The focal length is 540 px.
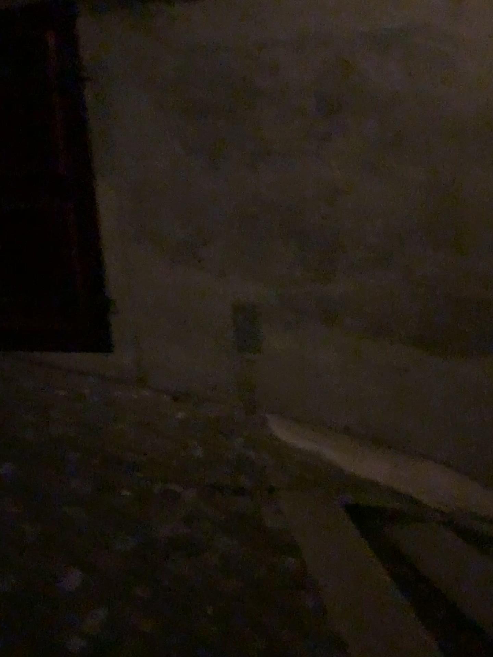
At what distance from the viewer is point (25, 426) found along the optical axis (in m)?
2.64

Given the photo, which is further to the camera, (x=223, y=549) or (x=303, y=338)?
(x=303, y=338)

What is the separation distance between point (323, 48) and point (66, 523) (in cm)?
245

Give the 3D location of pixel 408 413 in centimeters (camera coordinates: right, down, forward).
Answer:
(92, 52, 303)

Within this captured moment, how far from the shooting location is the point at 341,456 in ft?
9.44

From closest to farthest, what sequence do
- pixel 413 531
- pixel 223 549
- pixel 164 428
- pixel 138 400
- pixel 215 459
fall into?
1. pixel 223 549
2. pixel 413 531
3. pixel 215 459
4. pixel 164 428
5. pixel 138 400

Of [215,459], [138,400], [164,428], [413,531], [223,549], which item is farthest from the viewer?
[138,400]

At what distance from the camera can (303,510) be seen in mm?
2326

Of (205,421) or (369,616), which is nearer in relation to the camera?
(369,616)

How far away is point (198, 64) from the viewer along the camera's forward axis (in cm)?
281

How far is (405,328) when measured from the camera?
2.92 m

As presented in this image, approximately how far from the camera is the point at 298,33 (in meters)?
2.66

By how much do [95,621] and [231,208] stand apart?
2076 millimetres

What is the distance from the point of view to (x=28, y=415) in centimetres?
275

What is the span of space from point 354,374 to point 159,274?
127 cm

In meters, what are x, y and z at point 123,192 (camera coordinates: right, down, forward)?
(-0.70, -0.74, 3.06)

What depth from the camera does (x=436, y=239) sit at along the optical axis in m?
2.76

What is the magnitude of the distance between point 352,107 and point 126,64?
1.24m

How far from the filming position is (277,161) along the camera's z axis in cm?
284

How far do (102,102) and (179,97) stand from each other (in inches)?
17.7

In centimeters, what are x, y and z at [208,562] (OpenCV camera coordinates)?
(-13, 86, 191)

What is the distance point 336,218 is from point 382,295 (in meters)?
0.49

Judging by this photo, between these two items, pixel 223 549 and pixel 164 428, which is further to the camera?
pixel 164 428
